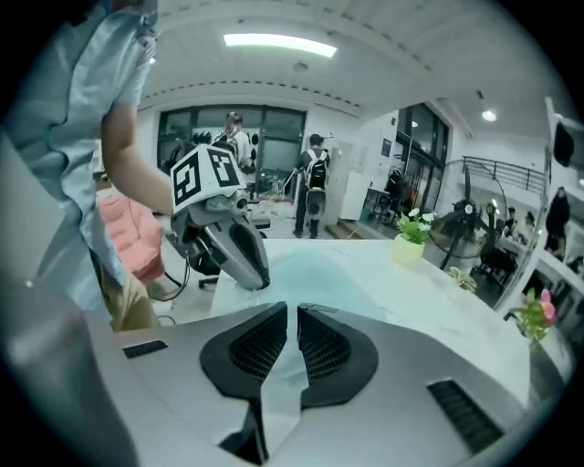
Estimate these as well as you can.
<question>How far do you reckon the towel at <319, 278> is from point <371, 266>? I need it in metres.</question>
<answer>Around 0.17 meters</answer>
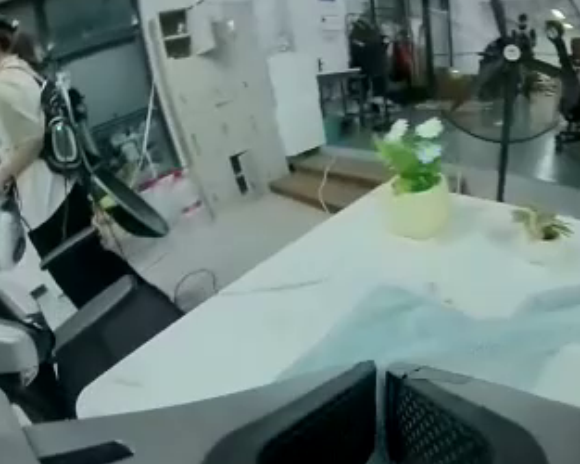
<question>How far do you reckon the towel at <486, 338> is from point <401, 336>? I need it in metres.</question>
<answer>Around 0.09 meters</answer>
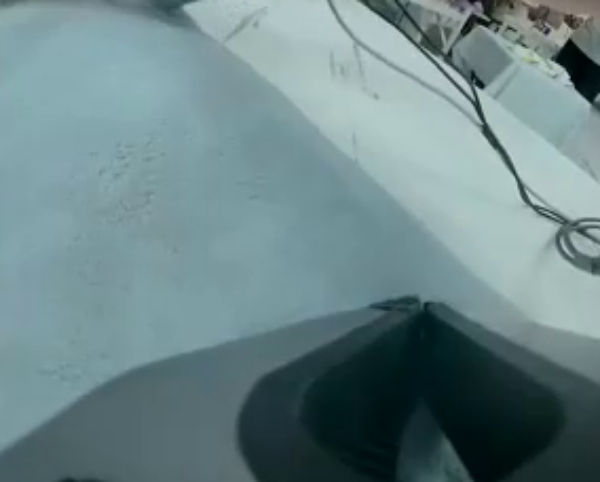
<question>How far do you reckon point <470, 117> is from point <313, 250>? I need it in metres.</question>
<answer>Around 0.26 meters</answer>
